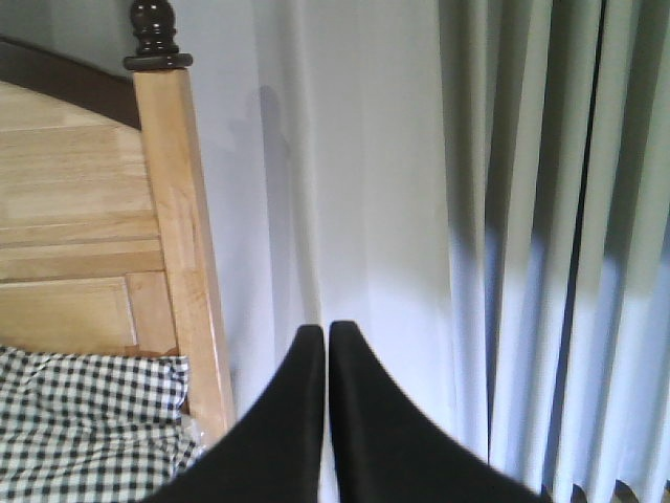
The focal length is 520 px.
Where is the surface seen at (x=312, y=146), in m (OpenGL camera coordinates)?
(-0.019, 0.132, -0.816)

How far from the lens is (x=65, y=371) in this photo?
2.669 ft

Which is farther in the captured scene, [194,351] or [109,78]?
[194,351]

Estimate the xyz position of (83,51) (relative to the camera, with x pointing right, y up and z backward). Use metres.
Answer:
(-0.396, 0.292, -0.856)

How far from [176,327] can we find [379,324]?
1.145ft

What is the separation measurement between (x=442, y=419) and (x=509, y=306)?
25.3 centimetres

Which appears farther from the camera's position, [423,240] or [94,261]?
[423,240]

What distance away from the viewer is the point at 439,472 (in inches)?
2.52

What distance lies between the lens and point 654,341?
108.8 cm

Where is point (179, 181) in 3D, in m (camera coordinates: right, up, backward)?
(-0.211, 0.070, -0.754)

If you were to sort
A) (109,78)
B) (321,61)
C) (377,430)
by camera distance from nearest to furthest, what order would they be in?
(377,430)
(109,78)
(321,61)

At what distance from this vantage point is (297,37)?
0.780 m

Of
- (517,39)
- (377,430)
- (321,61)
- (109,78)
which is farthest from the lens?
(517,39)

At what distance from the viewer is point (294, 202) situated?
2.878 feet

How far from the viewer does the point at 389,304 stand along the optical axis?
3.019 feet

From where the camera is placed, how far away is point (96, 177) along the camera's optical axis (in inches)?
30.20

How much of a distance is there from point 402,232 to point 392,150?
0.141m

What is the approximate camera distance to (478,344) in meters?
1.040

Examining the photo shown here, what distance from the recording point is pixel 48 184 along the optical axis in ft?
2.532

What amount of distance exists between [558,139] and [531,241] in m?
0.200

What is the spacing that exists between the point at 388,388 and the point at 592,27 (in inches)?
37.79

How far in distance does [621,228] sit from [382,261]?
0.492 m
